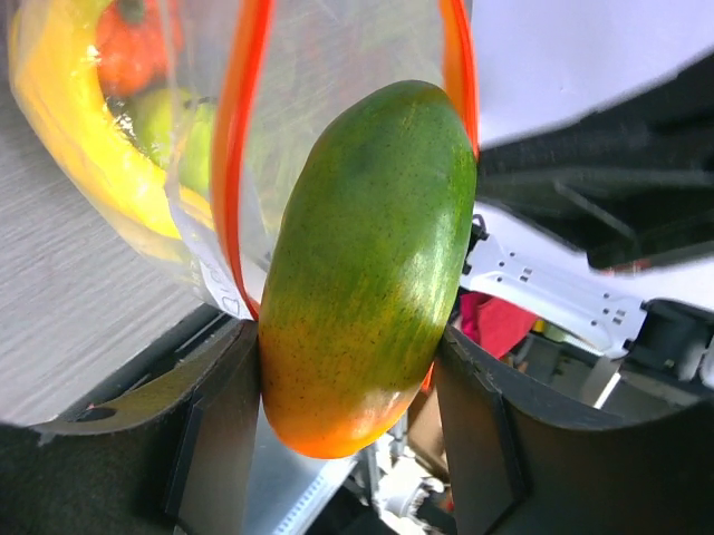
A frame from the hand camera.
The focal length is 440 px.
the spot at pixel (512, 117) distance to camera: 70.9 cm
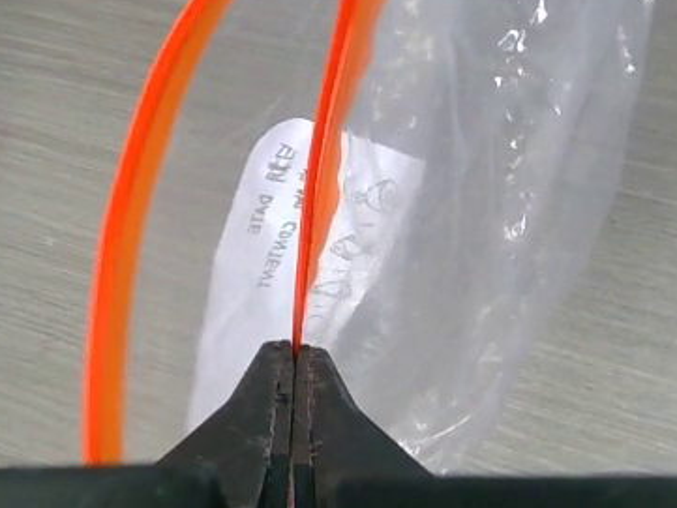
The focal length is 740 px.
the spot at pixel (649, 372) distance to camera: 36.6 cm
